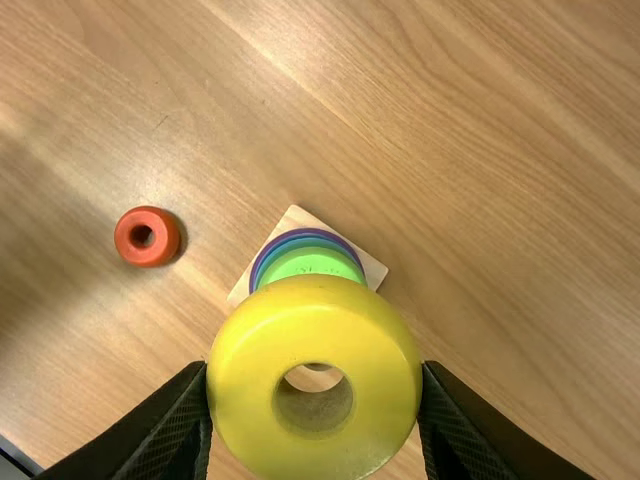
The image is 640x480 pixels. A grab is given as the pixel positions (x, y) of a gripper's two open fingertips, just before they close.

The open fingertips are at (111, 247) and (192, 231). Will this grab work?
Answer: Yes

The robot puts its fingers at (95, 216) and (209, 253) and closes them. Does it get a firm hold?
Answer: Yes

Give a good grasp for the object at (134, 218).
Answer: [[151, 280], [152, 191]]

